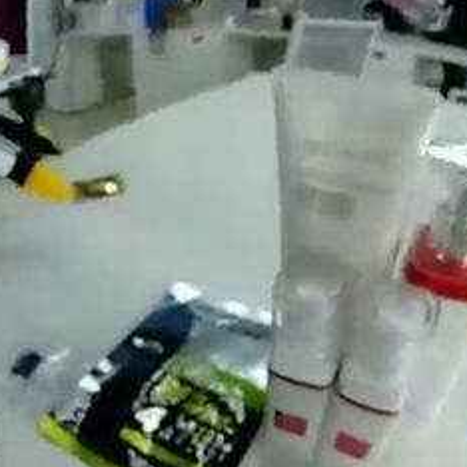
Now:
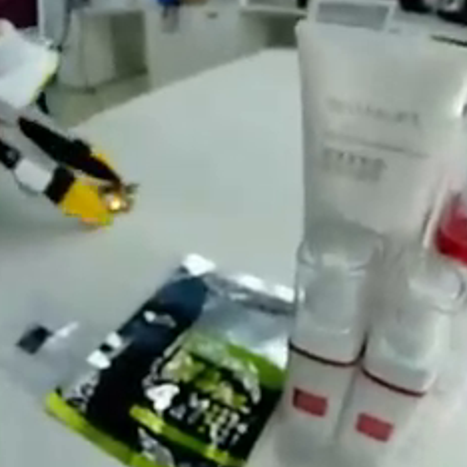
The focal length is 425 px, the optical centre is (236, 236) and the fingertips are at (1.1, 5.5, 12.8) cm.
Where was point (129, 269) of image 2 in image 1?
[117, 296]
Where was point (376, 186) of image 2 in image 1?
[347, 221]
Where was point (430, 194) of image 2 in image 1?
[399, 227]
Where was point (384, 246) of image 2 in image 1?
[356, 276]
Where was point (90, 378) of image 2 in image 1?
[82, 401]
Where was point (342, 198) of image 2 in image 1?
[316, 233]
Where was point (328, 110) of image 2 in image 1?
[301, 151]
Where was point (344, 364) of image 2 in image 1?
[320, 387]
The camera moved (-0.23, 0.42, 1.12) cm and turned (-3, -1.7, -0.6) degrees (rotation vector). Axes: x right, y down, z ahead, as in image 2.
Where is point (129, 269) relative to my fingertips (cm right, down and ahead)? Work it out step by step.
Match in image 1: (117, 296)
Lens distortion: small
Corrected for the turn = (117, 296) rotated by (3, 1.7, 0.6) degrees = (131, 272)
Disparity in y = 272 − 269 = 3 px, too small to triangulate
Depth ≈ 31.8 cm
Right of the camera ≈ -8.2 cm
Down from the camera ≈ 2.6 cm
Offset = (right, down, depth) − fingertips = (-8.2, 2.6, 31.8) − (1.1, 5.5, 12.8) = (-9.3, -2.9, 19.0) cm
Between the fingers? no
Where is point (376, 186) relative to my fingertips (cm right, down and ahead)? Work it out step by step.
Match in image 1: (347, 221)
Lens distortion: too large to triangulate
Depth ≈ 13.9 cm
Right of the camera ≈ 4.8 cm
Down from the camera ≈ -1.7 cm
Offset = (right, down, depth) − fingertips = (4.8, -1.7, 13.9) − (1.1, 5.5, 12.8) = (3.7, -7.2, 1.1) cm
Between the fingers? no
